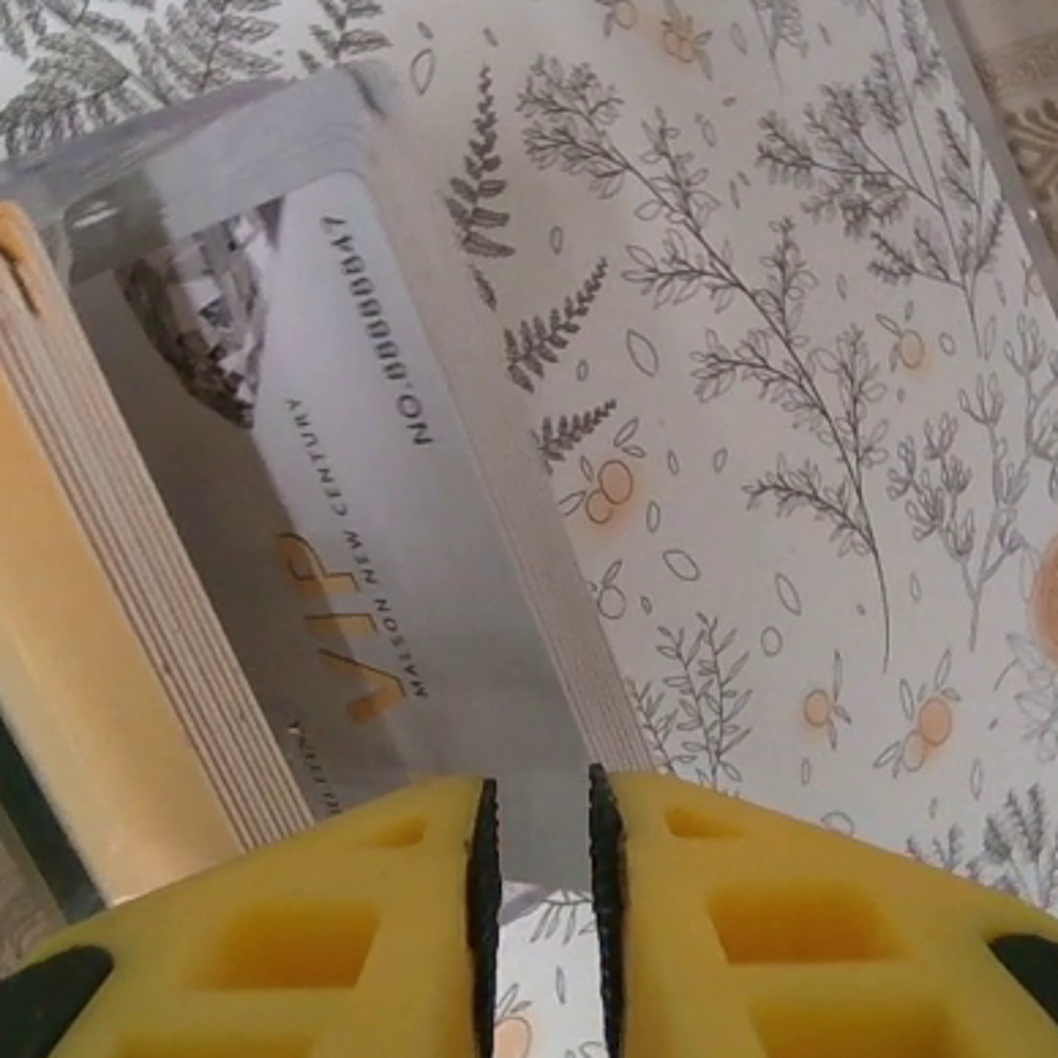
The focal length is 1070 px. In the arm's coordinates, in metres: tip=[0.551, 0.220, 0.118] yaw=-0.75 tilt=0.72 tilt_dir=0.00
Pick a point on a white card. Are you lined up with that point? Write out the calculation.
White card: pixel (336, 500)
Spot straight below the gripper: (344, 718)
Error right in the image ~ -0.006 m
Error up in the image ~ 0.027 m
Image right, in the arm's axes = (cos(yaw), sin(yaw)) = (cos(-0.75), sin(-0.75)) = (0.732, -0.682)
Image up, in the arm's axes = (-sin(yaw), cos(yaw)) = (0.682, 0.732)
Move = error right * image right + error up * image up = -0.006 * (0.732, -0.682) + 0.027 * (0.682, 0.732) = (0.014, 0.024) m
Target = tip + move = (0.551, 0.220) + (0.014, 0.024) = (0.565, 0.244) m
Distance to move = sqrt(0.014**2 + 0.024**2) = 0.028 m
Lined up (within 0.02 m)? 0.028 >= 0.02, so no
